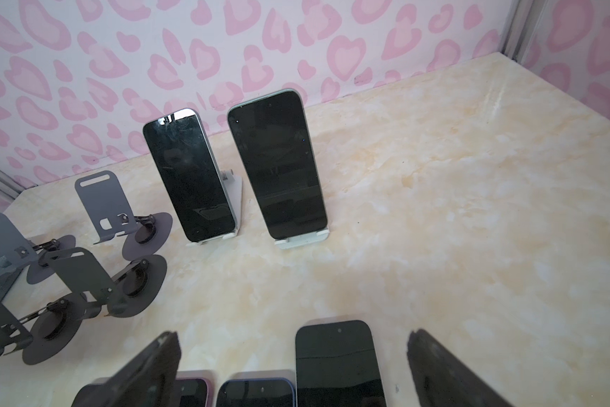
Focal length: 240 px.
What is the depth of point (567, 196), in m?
0.245
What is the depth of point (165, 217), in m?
0.397
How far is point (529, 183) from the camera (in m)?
0.265
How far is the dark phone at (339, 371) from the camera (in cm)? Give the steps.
Actual span ≈ 6.8 cm
Edge pixels: (296, 374), (378, 370)
Span in pixels = √((378 − 296)² + (374 − 370)²) = 82 px
Depth = focal length × actual span ÷ span in pixels = 240 × 6.8 ÷ 82 = 19.9 cm
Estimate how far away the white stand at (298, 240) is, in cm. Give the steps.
Actual span ≈ 6.3 cm
Edge pixels: (277, 246), (329, 233)
Span in pixels = √((329 − 277)² + (246 − 233)²) = 54 px
Depth = focal length × actual span ÷ span in pixels = 240 × 6.3 ÷ 54 = 28.0 cm
